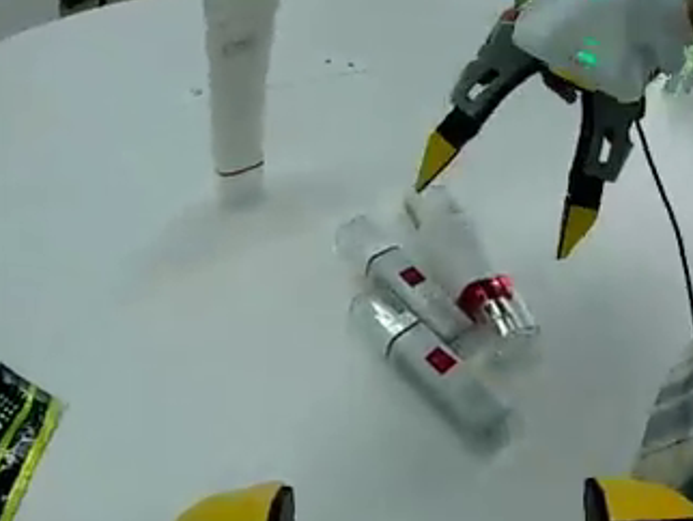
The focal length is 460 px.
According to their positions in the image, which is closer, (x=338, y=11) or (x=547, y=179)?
(x=547, y=179)

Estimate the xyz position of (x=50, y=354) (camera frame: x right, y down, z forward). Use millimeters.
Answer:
(-210, 60, 264)

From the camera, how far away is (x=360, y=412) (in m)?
0.266

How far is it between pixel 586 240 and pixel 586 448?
0.750ft

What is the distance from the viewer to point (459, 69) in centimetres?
67.2

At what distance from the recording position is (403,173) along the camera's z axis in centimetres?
44.2

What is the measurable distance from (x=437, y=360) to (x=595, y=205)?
14.7 centimetres

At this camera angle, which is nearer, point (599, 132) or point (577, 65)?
point (577, 65)

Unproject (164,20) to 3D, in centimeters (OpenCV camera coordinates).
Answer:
(-35.4, -43.6, 71.0)

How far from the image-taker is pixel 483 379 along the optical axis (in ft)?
0.856

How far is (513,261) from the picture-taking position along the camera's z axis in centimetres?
37.3

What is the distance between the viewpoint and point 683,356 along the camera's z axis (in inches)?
12.21

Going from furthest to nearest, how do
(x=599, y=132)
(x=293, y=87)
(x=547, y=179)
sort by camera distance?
(x=293, y=87) > (x=547, y=179) > (x=599, y=132)

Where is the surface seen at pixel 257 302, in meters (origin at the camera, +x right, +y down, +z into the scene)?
(-0.063, 0.029, 0.315)

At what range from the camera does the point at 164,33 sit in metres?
0.664

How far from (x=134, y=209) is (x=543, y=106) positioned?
582 millimetres

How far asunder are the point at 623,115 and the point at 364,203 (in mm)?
231

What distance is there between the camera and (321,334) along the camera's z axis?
0.302 m

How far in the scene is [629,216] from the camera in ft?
1.484

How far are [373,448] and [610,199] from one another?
1.355 ft

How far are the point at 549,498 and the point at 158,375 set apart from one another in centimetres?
25.5

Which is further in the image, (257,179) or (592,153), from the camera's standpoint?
(257,179)

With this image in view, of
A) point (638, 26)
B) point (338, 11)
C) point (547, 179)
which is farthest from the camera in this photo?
point (338, 11)
